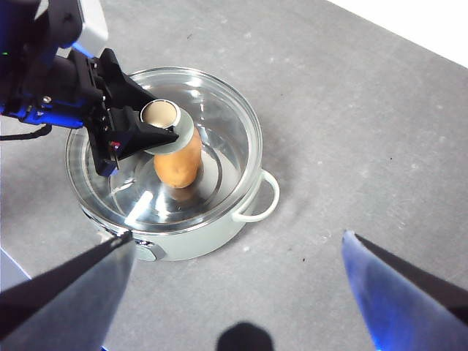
tool tip to the lid at [132, 200] along axis: 31.9 cm
the lid at [132, 200] lateral offset: left: 15.5 cm
